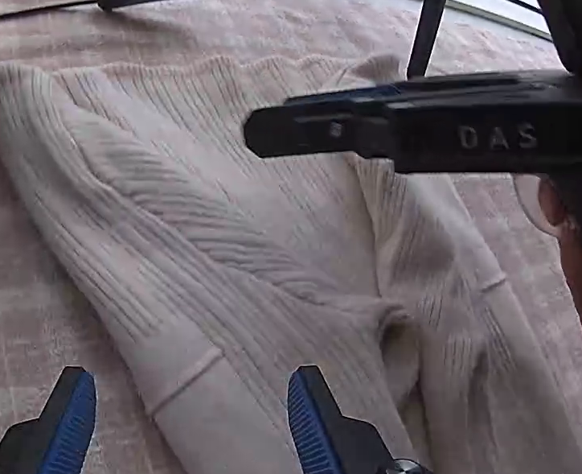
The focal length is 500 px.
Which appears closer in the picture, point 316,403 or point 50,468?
point 50,468

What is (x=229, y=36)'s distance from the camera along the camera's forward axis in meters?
0.293

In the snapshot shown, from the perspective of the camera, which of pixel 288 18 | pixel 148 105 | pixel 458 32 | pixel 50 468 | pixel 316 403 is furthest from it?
pixel 458 32

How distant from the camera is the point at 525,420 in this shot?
0.209 metres

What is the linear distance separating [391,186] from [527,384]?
0.121m

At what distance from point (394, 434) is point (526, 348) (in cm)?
10.8

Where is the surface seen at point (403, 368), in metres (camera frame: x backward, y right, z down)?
(-0.184, 0.045, 0.050)

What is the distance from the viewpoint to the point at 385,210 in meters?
0.233

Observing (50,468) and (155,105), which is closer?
(50,468)

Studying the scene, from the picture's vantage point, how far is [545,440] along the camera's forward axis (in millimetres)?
208

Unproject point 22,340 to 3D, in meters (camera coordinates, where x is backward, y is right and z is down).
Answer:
(-0.153, -0.093, 0.037)

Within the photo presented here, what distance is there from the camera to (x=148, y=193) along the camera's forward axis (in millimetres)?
183

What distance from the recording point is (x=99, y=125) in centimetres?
18.7

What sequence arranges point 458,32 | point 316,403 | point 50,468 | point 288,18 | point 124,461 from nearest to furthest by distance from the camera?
point 50,468 → point 316,403 → point 124,461 → point 288,18 → point 458,32

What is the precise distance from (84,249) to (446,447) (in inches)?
6.13

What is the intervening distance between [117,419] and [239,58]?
0.216 metres

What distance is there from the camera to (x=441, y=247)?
0.751 ft

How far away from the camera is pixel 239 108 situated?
0.834 ft

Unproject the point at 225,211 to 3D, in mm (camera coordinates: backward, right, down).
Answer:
(-188, -25, -10)

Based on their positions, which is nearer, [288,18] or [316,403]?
[316,403]

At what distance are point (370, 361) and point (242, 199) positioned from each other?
0.293ft

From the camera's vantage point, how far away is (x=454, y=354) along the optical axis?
178 mm

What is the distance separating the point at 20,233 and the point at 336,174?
152 mm
